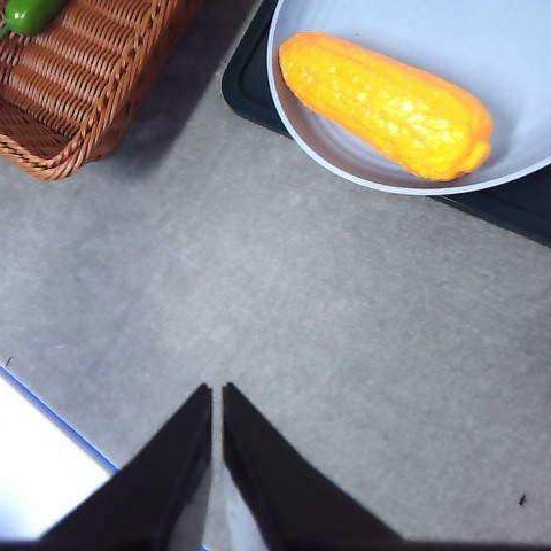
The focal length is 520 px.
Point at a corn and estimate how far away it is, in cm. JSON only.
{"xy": [420, 119], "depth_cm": 26.1}
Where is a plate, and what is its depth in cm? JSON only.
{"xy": [505, 51], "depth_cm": 29.3}
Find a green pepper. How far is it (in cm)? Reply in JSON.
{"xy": [28, 17], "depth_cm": 41.9}
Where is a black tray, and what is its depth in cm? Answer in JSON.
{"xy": [533, 206], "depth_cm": 27.7}
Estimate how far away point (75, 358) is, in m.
0.382
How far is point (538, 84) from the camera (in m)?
0.282
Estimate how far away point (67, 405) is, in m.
0.377
